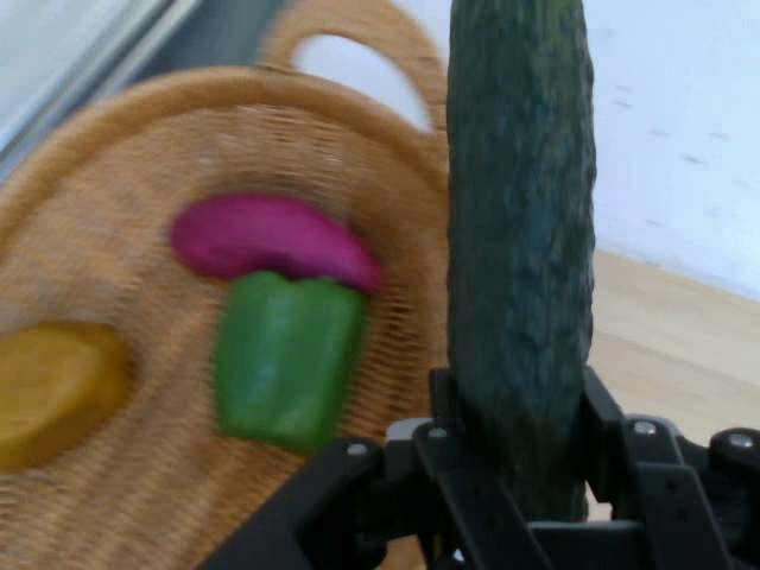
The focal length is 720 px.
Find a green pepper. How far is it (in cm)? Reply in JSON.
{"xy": [289, 333], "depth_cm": 32.6}
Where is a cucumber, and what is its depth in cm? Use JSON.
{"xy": [520, 71], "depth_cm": 14.8}
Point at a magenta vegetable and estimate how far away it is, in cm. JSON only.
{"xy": [230, 236], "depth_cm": 36.5}
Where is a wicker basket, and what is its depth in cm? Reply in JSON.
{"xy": [151, 489], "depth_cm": 37.3}
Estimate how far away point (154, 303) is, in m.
0.41
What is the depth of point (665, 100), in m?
0.44
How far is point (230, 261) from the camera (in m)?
0.37
